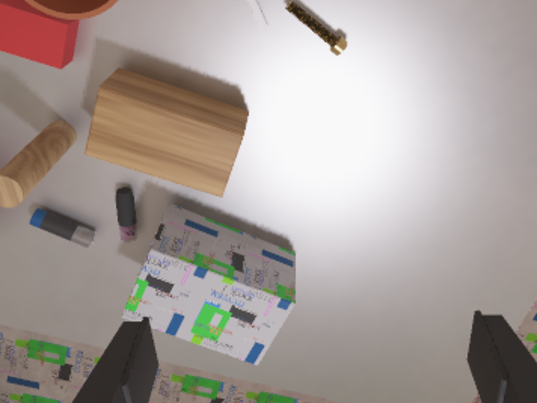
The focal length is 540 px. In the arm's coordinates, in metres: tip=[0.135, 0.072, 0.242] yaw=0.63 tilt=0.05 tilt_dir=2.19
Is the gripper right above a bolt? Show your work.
Bolt: at (317, 29)
Spot straight below the gripper: (300, 38)
Offset right in the image ≈ 0.011 m
Offset up in the image ≈ 0.008 m
Image right, in the arm's axes = (cos(yaw), sin(yaw)) = (cos(0.63), sin(0.63)) = (0.808, 0.589)
Image up, in the arm's axes = (-sin(yaw), cos(yaw)) = (-0.589, 0.808)
Move = offset right × image right + offset up × image up = 0.011 × (0.808, 0.589) + 0.008 × (-0.589, 0.808) = (0.004, 0.013) m
New position = tip + move = (0.135, 0.072) + (0.004, 0.013) = (0.139, 0.085) m
Length of the move = √(0.004² + 0.013²) = 0.014 m
Lined up (within 0.02 m)? 0.014 < 0.02, so yes
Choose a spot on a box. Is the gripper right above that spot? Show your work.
Box: at (213, 286)
Spot straight below the gripper: (300, 38)
Offset right in the image ≈ -0.069 m
Offset up in the image ≈ -0.163 m
Image right, in the arm's axes = (cos(yaw), sin(yaw)) = (cos(0.63), sin(0.63)) = (0.808, 0.589)
Image up, in the arm's axes = (-sin(yaw), cos(yaw)) = (-0.589, 0.808)
Move = offset right × image right + offset up × image up = -0.069 × (0.808, 0.589) + (-0.163) × (-0.589, 0.808) = (0.040, -0.172) m
New position = tip + move = (0.135, 0.072) + (0.040, -0.172) = (0.175, -0.100) m
Length of the move = √(0.040² + (-0.172)²) = 0.177 m
Lined up (within 0.02 m)? 0.177 ≥ 0.02, so no
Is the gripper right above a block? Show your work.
Block: at (166, 132)
Spot straight below the gripper: (300, 38)
Offset right in the image ≈ -0.092 m
Offset up in the image ≈ -0.048 m
Image right, in the arm's axes = (cos(yaw), sin(yaw)) = (cos(0.63), sin(0.63)) = (0.808, 0.589)
Image up, in the arm's axes = (-sin(yaw), cos(yaw)) = (-0.589, 0.808)
Move = offset right × image right + offset up × image up = -0.092 × (0.808, 0.589) + (-0.048) × (-0.589, 0.808) = (-0.046, -0.093) m
New position = tip + move = (0.135, 0.072) + (-0.046, -0.093) = (0.089, -0.021) m
Length of the move = √((-0.046)² + (-0.093)²) = 0.104 m
Lined up (within 0.02 m)? 0.104 ≥ 0.02, so no
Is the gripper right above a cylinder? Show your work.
Cylinder: at (30, 165)
Spot straight below the gripper: (300, 38)
Offset right in the image ≈ -0.176 m
Offset up in the image ≈ -0.058 m
Image right, in the arm's axes = (cos(yaw), sin(yaw)) = (cos(0.63), sin(0.63)) = (0.808, 0.589)
Image up, in the arm's axes = (-sin(yaw), cos(yaw)) = (-0.589, 0.808)
Move = offset right × image right + offset up × image up = -0.176 × (0.808, 0.589) + (-0.058) × (-0.589, 0.808) = (-0.108, -0.151) m
New position = tip + move = (0.135, 0.072) + (-0.108, -0.151) = (0.027, -0.079) m
Length of the move = √((-0.108)² + (-0.151)²) = 0.186 m
Lined up (within 0.02 m)? 0.186 ≥ 0.02, so no
